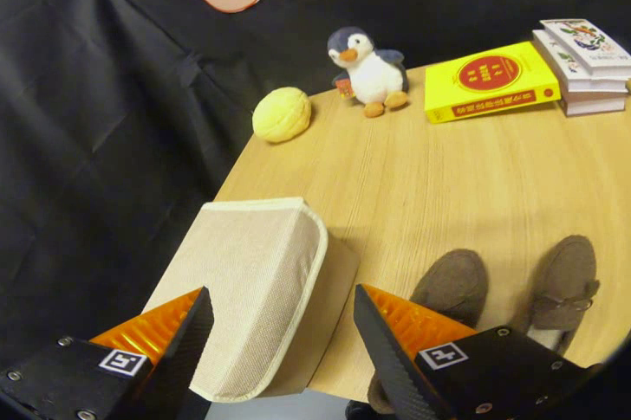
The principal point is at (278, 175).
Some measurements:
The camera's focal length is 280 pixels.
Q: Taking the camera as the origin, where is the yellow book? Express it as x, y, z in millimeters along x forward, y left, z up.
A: 389, -383, 199
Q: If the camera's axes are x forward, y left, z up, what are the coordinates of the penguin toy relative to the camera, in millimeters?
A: 569, -190, 264
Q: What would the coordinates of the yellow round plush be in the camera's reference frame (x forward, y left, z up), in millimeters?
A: 692, -4, 174
